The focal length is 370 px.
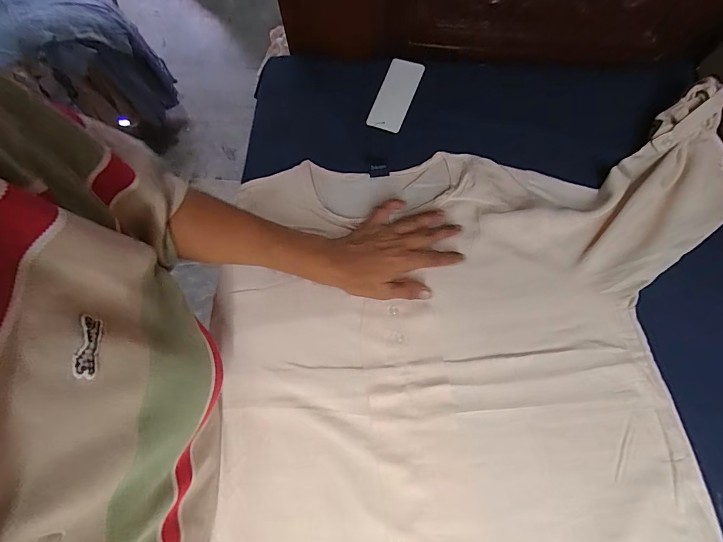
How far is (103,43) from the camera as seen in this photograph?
1201 millimetres

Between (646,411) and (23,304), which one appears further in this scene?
(646,411)

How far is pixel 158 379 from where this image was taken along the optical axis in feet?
0.769

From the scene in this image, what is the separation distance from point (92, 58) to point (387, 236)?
4.427 feet

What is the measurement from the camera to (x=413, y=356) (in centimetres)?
40.2

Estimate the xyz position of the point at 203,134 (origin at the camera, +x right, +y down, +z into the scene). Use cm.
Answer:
(-68.5, -59.4, 163.0)

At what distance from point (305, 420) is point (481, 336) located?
0.207 meters

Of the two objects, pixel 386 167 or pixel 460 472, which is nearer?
pixel 460 472

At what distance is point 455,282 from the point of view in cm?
42.5

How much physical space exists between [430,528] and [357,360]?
0.557 ft

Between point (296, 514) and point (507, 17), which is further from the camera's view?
point (507, 17)

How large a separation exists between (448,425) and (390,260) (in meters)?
0.178

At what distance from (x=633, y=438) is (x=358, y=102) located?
0.486 m

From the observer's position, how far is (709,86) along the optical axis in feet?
1.424

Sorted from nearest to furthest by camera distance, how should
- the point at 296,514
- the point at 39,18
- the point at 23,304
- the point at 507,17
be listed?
the point at 23,304, the point at 296,514, the point at 507,17, the point at 39,18

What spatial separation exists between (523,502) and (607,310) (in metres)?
0.219

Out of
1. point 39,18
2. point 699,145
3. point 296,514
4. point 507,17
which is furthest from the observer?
point 39,18

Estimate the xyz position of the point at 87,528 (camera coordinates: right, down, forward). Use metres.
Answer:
(-0.131, 0.123, 0.179)

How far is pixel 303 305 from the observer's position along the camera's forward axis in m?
0.425

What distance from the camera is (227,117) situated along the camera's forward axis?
1.650 m

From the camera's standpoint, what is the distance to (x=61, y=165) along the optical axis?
20.6 cm

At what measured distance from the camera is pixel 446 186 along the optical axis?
0.465 metres

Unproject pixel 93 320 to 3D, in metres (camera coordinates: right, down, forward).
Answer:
(-0.140, 0.026, 0.197)
